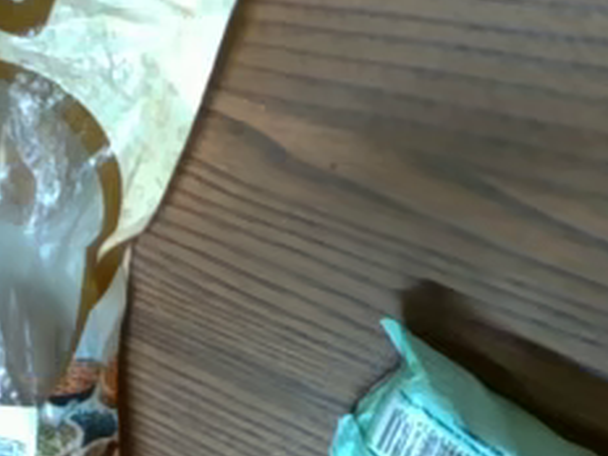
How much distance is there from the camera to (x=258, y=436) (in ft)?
0.844

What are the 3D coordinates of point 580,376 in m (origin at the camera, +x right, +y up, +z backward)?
(0.068, -0.036, -0.217)

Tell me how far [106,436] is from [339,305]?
0.085 m

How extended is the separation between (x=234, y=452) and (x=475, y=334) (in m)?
0.084

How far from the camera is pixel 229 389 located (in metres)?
0.258

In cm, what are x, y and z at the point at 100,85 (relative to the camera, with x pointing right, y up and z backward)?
(-5.4, 3.8, -22.0)

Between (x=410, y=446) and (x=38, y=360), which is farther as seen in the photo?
(x=38, y=360)

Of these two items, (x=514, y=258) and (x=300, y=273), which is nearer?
(x=514, y=258)

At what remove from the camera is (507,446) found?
0.203m

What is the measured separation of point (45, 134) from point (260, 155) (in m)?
0.058

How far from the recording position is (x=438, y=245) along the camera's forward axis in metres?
0.223

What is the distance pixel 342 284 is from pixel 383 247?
1.6cm

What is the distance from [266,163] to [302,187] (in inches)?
0.49

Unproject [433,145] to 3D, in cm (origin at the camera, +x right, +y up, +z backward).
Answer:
(3.3, 2.1, -21.7)

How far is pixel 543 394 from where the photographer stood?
221 mm

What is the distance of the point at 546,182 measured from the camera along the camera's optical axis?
20.8cm

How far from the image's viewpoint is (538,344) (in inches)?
8.61

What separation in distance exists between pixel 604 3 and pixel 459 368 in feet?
0.308

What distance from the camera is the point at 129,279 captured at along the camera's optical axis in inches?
10.32

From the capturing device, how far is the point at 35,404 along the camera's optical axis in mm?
247

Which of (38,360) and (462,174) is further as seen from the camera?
(38,360)
